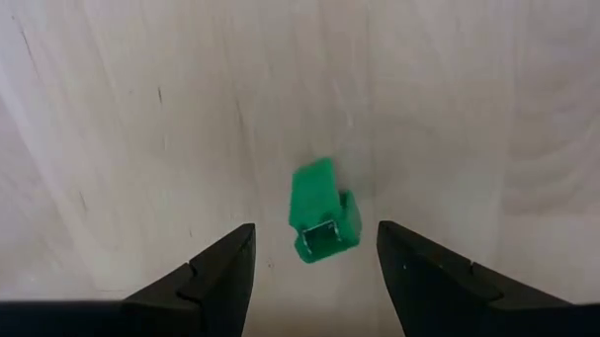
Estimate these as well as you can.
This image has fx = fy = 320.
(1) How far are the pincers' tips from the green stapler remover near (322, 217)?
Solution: 1.2cm
